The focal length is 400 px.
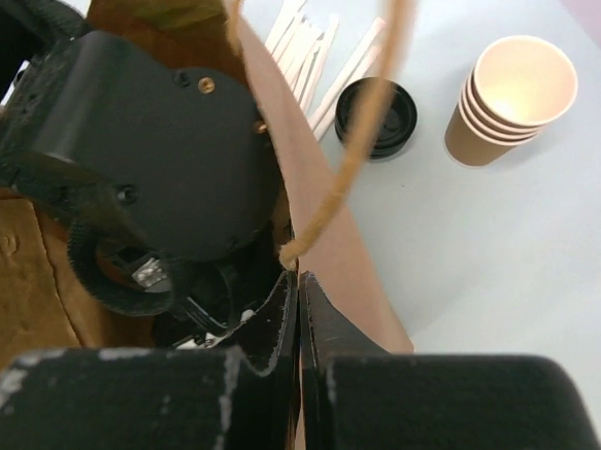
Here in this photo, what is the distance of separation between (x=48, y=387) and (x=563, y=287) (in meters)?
0.50

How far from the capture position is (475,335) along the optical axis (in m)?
0.42

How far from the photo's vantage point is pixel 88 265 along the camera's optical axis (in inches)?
6.32

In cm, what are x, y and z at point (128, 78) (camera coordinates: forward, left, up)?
(10.0, 4.3, 3.6)

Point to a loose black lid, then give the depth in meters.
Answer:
[398,116], 0.464 meters

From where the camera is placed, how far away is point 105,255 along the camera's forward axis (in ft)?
0.58

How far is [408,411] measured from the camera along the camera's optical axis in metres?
0.03

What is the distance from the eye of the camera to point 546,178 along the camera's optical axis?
0.46 meters

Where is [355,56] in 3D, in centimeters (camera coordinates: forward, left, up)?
(51.0, -6.8, 21.4)

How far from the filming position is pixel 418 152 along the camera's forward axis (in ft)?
1.55

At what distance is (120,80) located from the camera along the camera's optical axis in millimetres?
99

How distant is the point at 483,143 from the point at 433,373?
40.8 cm

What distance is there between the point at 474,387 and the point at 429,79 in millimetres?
526

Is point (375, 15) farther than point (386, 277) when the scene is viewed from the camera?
Yes

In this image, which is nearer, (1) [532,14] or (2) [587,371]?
(2) [587,371]

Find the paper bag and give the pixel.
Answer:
(344, 274)

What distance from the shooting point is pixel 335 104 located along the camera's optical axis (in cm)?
49.2

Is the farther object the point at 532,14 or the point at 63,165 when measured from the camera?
the point at 532,14

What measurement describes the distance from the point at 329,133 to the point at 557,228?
0.918 ft
